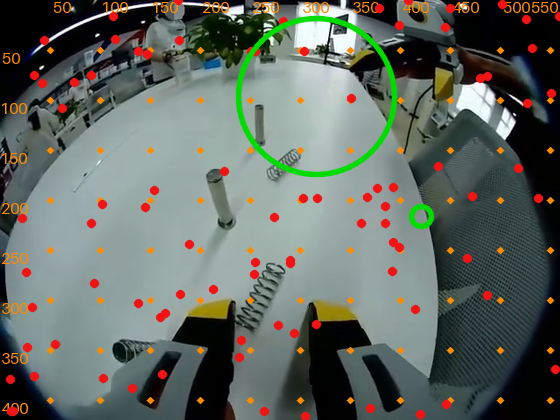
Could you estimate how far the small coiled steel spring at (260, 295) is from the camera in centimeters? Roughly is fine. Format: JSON {"result_cm": 13}
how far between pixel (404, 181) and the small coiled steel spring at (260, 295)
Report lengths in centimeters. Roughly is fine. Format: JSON {"result_cm": 25}
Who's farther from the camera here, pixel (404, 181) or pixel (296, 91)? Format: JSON {"result": "pixel (296, 91)"}
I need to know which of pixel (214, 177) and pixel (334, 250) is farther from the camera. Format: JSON {"result": "pixel (334, 250)"}
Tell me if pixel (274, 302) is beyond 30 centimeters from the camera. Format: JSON {"result": false}
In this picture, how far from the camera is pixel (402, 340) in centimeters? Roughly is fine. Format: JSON {"result_cm": 10}
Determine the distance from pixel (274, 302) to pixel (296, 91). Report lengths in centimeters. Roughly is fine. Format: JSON {"result_cm": 54}
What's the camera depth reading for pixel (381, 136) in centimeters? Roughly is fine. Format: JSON {"result_cm": 30}
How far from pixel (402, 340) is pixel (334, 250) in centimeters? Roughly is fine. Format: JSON {"result_cm": 10}
